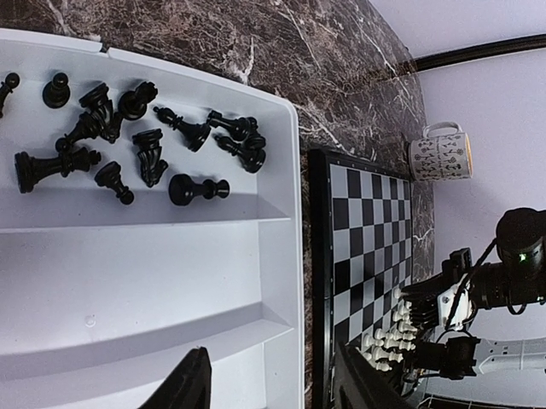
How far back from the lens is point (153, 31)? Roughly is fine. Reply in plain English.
The estimated depth of point (153, 31) from the camera is 17cm.

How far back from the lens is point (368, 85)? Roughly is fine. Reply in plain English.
The estimated depth of point (368, 85) from the camera is 40cm.

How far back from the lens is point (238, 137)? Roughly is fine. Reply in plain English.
The estimated depth of point (238, 137) from the camera is 20cm.

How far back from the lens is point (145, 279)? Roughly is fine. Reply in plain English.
The estimated depth of point (145, 279) from the camera is 16cm.

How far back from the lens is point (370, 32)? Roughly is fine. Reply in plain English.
The estimated depth of point (370, 32) from the camera is 45cm.

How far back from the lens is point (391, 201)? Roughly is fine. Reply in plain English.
The estimated depth of point (391, 201) from the camera is 39cm.

